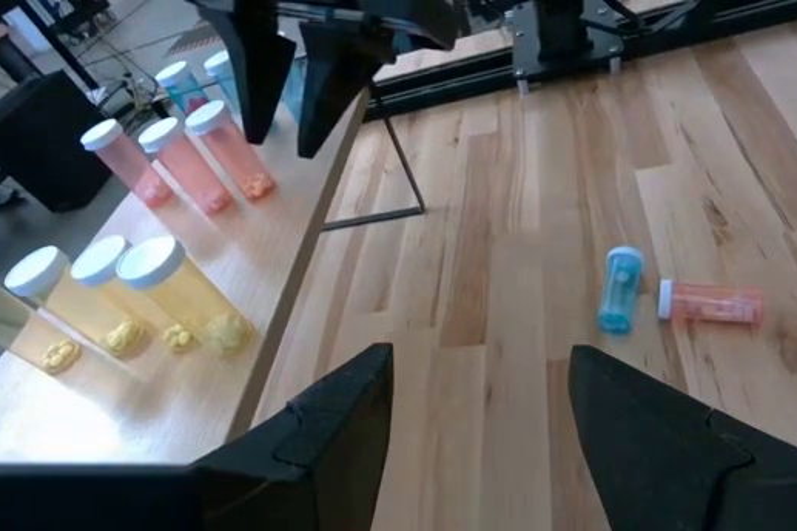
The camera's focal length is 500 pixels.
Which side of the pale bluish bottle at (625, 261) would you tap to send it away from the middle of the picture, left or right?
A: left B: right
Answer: A: left
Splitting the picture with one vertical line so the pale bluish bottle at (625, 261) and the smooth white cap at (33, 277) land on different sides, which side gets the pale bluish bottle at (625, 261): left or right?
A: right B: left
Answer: A: right
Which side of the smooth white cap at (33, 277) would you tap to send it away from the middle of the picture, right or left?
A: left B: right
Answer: B: right
